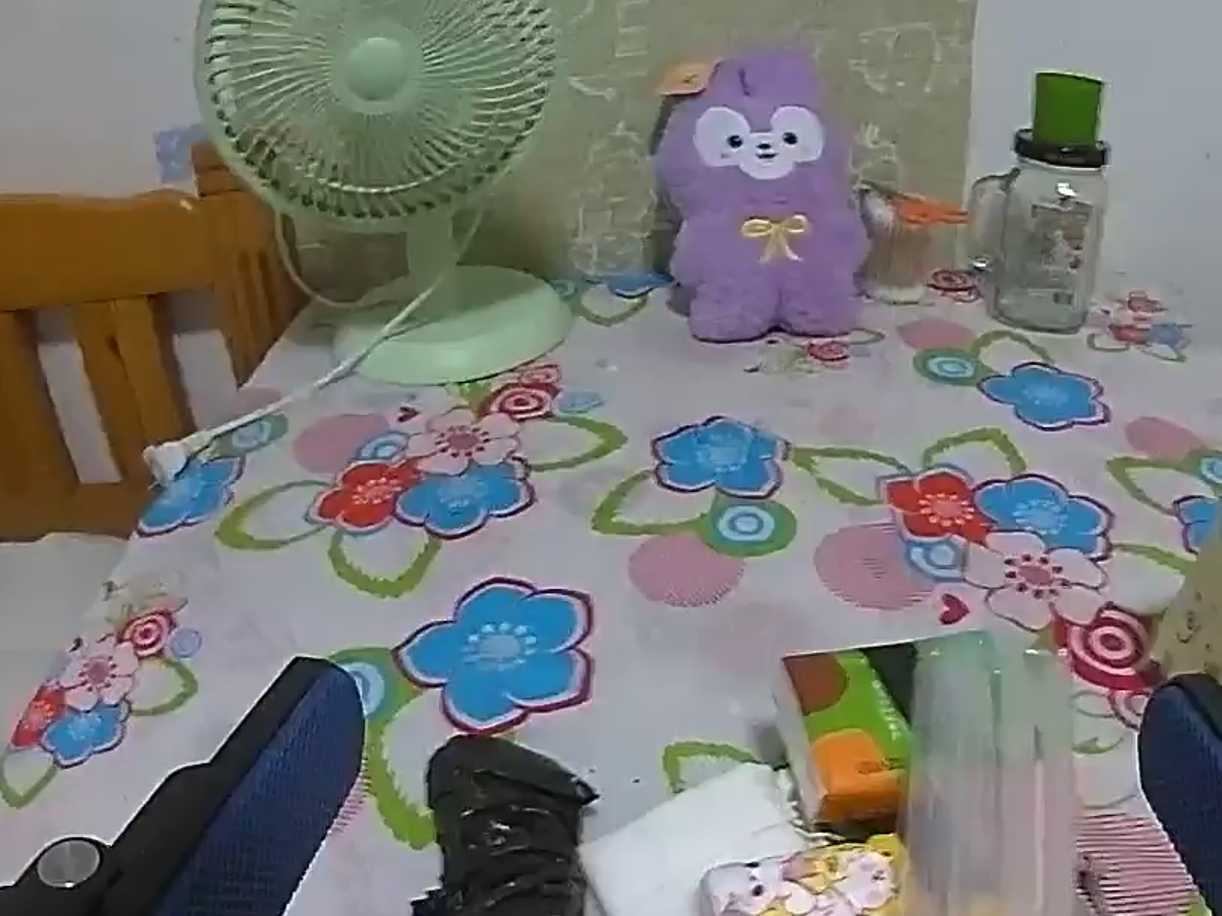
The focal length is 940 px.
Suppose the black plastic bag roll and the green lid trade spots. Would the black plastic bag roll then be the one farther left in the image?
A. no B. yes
A
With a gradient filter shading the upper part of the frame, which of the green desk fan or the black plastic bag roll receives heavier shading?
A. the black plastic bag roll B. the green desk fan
B
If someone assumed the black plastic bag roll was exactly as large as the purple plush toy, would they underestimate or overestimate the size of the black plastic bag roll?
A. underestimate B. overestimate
B
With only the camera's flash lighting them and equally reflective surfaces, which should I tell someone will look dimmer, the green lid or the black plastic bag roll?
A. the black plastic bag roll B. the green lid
B
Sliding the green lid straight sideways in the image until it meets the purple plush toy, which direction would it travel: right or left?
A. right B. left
B
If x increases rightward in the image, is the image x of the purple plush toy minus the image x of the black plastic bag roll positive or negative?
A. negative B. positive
B
